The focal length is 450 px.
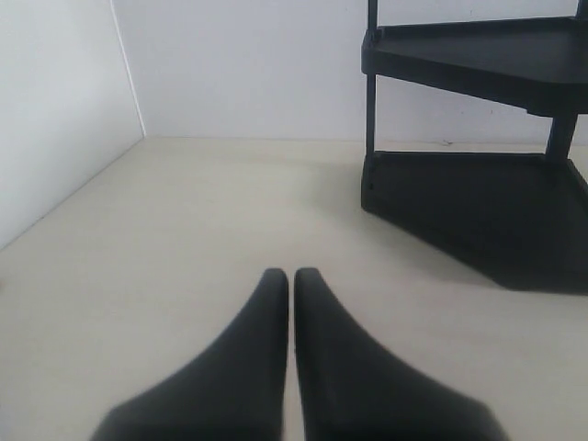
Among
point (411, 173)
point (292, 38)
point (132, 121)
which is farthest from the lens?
point (132, 121)

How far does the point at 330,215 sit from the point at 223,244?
0.13m

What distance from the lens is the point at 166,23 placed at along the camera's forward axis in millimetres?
699

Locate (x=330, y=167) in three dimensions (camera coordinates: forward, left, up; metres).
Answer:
(0.640, -0.054, 0.046)

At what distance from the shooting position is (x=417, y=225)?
0.47m

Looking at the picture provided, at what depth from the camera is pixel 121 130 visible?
750 mm

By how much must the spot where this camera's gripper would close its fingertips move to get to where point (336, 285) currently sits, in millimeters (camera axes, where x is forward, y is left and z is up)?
(300, -40, -47)

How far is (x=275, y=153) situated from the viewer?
0.70m

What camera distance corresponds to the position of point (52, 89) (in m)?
0.60

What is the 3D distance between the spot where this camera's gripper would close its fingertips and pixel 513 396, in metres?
0.26

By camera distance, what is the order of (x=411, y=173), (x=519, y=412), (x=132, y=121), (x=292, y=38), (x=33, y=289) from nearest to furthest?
(x=519, y=412)
(x=33, y=289)
(x=411, y=173)
(x=292, y=38)
(x=132, y=121)

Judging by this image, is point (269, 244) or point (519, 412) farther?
point (269, 244)

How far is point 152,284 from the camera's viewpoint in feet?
1.46

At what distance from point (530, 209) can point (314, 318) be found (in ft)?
1.53

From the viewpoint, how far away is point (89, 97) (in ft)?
2.19

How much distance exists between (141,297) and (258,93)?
400 millimetres

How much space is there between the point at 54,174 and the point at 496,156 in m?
0.58

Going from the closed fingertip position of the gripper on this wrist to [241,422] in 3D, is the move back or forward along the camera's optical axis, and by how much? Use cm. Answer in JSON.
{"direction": "back", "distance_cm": 6.8}

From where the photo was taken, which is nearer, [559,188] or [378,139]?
[559,188]

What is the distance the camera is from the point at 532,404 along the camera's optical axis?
302 millimetres

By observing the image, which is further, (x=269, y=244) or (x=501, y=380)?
(x=269, y=244)

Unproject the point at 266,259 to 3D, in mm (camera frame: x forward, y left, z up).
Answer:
(462, 26, -61)

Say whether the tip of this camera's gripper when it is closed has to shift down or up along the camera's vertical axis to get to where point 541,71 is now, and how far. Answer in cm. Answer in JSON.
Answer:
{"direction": "up", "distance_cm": 12.9}

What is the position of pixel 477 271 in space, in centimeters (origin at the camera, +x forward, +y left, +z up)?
(42.2, -17.2, -6.6)

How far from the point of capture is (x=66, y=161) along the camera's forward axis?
630mm

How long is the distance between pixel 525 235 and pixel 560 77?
171 mm

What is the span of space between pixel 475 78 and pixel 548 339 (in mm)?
208
